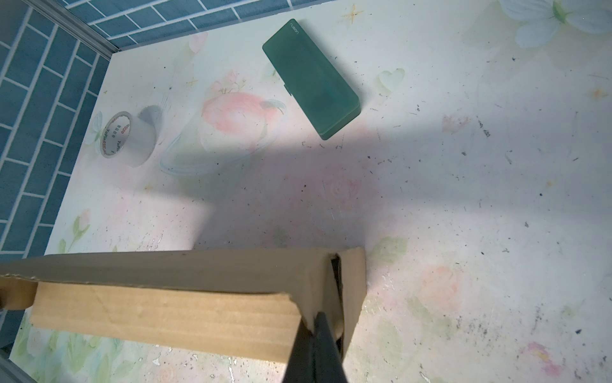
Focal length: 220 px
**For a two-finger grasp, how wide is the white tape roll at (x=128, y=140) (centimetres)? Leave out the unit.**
11

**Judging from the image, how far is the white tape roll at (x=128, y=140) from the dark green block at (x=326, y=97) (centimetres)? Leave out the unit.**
38

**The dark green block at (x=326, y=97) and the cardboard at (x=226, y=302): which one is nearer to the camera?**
cardboard

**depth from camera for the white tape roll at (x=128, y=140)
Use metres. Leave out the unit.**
0.40

